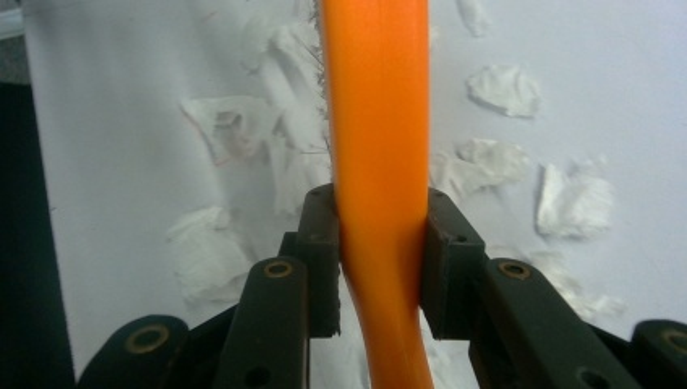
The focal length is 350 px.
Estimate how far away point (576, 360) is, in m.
0.049
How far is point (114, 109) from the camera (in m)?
0.218
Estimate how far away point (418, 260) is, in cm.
8.8
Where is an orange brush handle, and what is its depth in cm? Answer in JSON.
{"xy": [375, 41], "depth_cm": 7.3}
